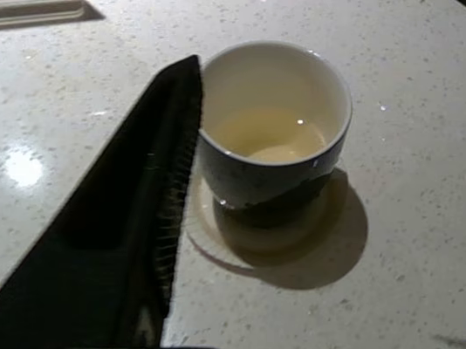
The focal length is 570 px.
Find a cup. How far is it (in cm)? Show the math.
Position in the image: (277, 105)
Edges: (270, 226), (279, 42)
Size in pixels = √((279 − 270)² + (226 − 42)²) = 184 px
Physical size ≈ 11.6 cm
Distance from the camera = focal length × physical size / size in pixels = 570 × 11.6 / 184 = 35.9 cm
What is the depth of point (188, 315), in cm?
33.5
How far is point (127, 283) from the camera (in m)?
0.073
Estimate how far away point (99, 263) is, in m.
0.075
